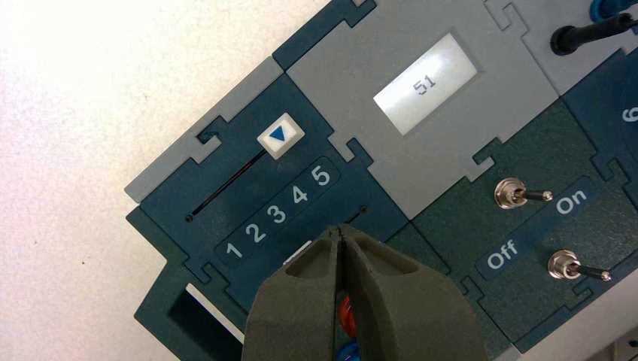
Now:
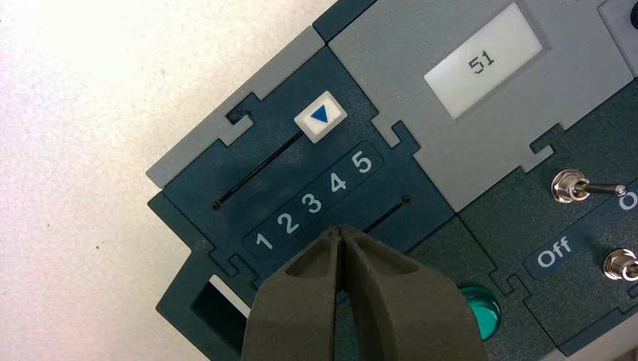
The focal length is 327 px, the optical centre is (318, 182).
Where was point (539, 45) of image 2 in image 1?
[473, 69]
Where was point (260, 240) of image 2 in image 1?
[230, 249]
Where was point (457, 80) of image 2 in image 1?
[403, 100]
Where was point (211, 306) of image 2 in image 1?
[187, 313]
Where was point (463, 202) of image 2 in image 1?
[415, 210]
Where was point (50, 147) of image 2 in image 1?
[38, 168]
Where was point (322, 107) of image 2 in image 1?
[279, 127]
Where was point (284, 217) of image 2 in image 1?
[252, 227]
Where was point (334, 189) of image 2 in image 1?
[296, 200]
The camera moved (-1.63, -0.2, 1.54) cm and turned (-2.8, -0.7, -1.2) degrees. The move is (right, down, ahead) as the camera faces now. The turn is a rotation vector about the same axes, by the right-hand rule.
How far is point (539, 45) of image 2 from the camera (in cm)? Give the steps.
Match in image 1: (473, 69)
Lens distortion: small
Corrected for the turn = (473, 69) rotated by (2.8, 0.7, 1.2) degrees = (483, 53)
Disparity in x = 483 − 539 = -56 px
Pixels from centre = 483 − 318 = 165 px
Depth = (focal length × move right − pixels from centre × move ahead) ÷ disparity = (327 × (-1.63) − 165 × 1.54) ÷ (-56) = (-533.01 − 254.1) ÷ (-56) = -787.11 ÷ (-56) = 14.1 cm
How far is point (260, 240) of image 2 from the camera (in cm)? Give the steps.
Match in image 1: (230, 249)
Lens distortion: small
Corrected for the turn = (230, 249) rotated by (2.8, 0.7, 1.2) degrees = (234, 231)
Disparity in x = 234 − 260 = -26 px
Pixels from centre = 234 − 318 = -84 px
Depth = (focal length × move right − pixels from centre × move ahead) ÷ disparity = (327 × (-1.63) − (-84) × 1.54) ÷ (-26) = (-533.01 − (-129.36)) ÷ (-26) = -403.65 ÷ (-26) = 15.5 cm
